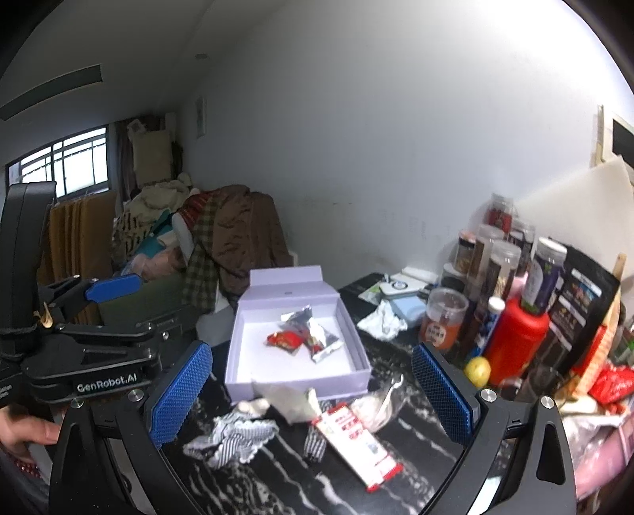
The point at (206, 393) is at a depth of 0.35 metres.
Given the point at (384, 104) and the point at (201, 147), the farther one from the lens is the point at (201, 147).
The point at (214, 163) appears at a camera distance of 1.60 metres.
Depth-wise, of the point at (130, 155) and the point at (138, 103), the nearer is the point at (138, 103).
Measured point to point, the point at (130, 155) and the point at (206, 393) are 3.27 metres apart.
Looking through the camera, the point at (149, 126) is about 2.25 metres away.
